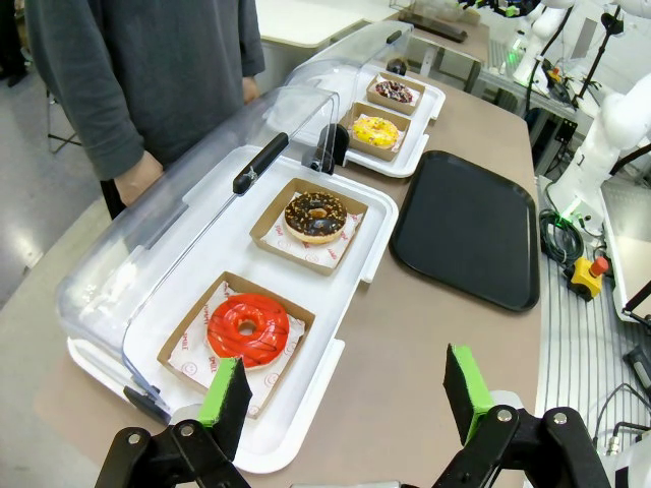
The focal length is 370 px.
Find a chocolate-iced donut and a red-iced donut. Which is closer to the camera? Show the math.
Chocolate-iced donut: at (315, 216), depth ~ 55.0 cm
Red-iced donut: at (254, 312), depth ~ 42.0 cm
Compare the depths: 42.0 < 55.0
Closer: red-iced donut
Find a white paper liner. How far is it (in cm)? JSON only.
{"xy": [193, 358], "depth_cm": 40.1}
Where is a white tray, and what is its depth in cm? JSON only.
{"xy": [272, 436], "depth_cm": 36.0}
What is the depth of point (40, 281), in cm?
131.2
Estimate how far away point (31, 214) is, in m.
1.504
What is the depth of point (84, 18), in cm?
32.1
